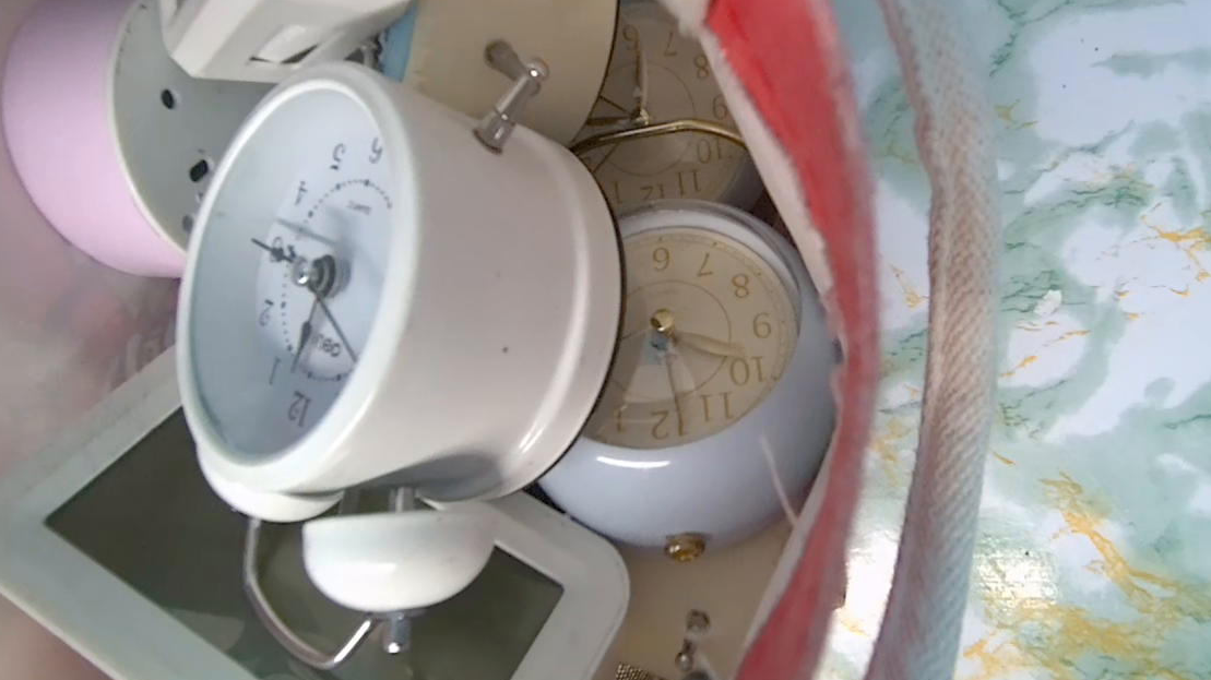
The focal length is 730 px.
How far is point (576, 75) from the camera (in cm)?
19.0
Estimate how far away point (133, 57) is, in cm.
18.5
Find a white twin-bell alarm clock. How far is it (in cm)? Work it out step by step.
Position in the image: (392, 290)
Edges: (399, 85), (399, 612)
Span in the image = 612 - 85 = 527 px
Real span ≈ 9.4 cm
Distance = focal length * real span / span in the image = 730 * 9.4 / 527 = 13.0 cm
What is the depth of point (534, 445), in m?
0.157
